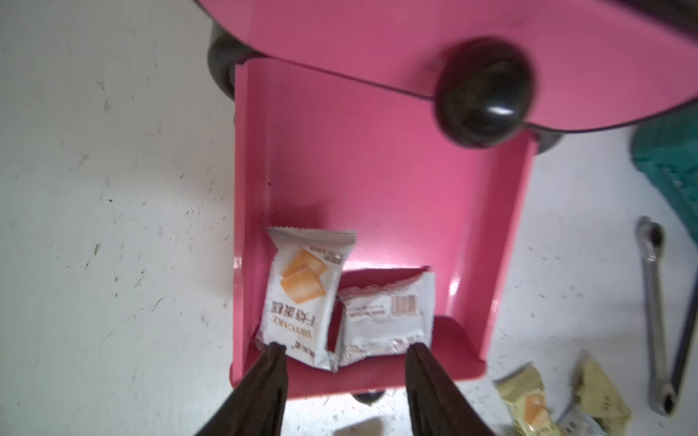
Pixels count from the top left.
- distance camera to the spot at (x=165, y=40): 0.194 m
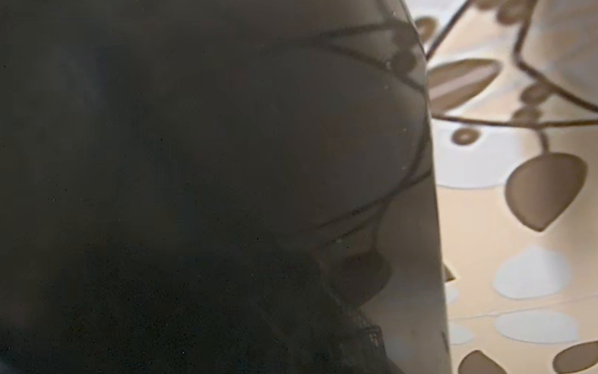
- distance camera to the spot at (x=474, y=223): 0.449 m
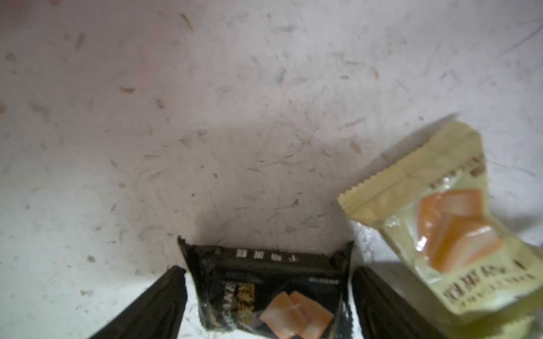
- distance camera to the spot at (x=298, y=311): 0.085 m
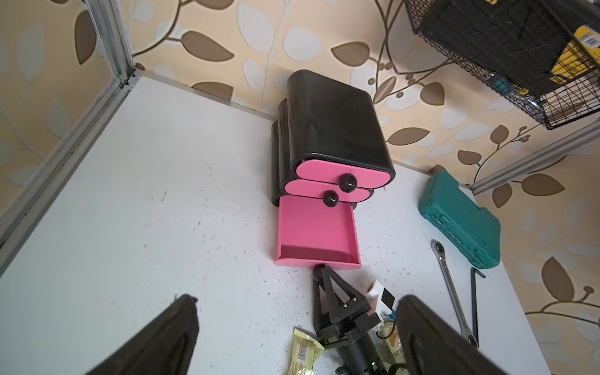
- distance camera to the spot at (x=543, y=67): 0.297 m
